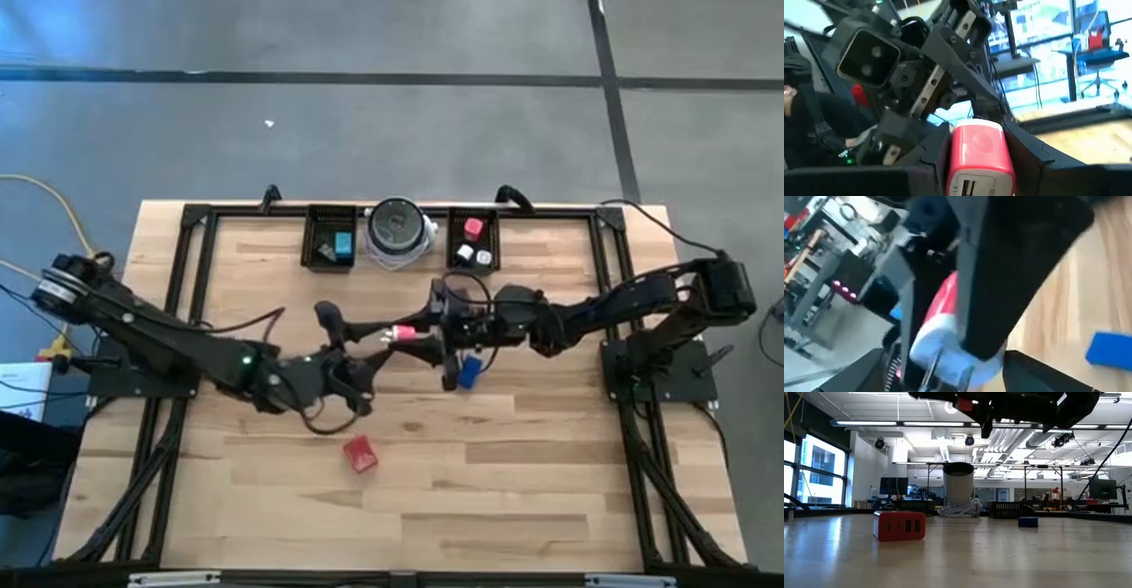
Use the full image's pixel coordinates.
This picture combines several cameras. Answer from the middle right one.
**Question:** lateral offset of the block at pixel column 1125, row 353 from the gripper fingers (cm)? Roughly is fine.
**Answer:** right 19

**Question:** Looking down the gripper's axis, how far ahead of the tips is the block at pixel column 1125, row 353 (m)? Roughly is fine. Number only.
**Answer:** 0.18

